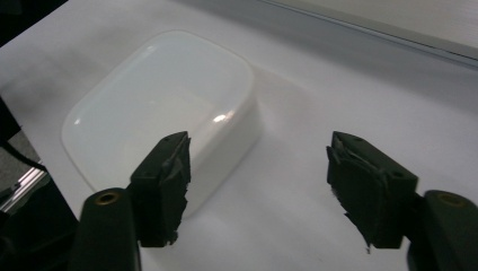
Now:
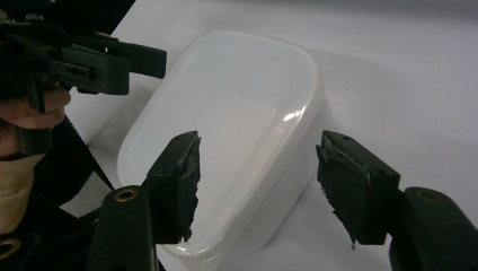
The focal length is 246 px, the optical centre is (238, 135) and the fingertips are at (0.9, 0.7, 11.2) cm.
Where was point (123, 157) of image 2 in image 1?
[70, 127]
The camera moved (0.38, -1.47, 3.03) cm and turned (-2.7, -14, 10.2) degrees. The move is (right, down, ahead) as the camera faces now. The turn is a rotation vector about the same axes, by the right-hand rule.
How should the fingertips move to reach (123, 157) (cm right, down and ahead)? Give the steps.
Match in image 1: (70, 127)
Lens distortion: small
Without the rotation = (70, 127) rotated by (2.7, 14, -10.2) degrees = (147, 138)
Disparity in x = 147 - 123 = 24 px
Pixels from centre = 147 - 238 = -91 px
Depth = (focal length · move right - pixels from centre · move ahead) / disparity = (246 · 0.38 - (-91) · 3.03) / 24 = (93.48 - (-275.73)) / 24 = 369.21 / 24 = 15.4 cm
Right of the camera = (x - centre x) · depth / focal length = (123 - 238) · 15.4 / 246 = -7.2 cm
Down from the camera = (y - centre y) · depth / focal length = (157 - 135) · 15.4 / 246 = 1.4 cm
From the fingertips = (right, down, depth) - fingertips = (-7.2, 1.4, 15.4) - (0.9, 0.7, 11.2) = (-8.1, 0.7, 4.2) cm
Would closing now pinch that exact spot? no
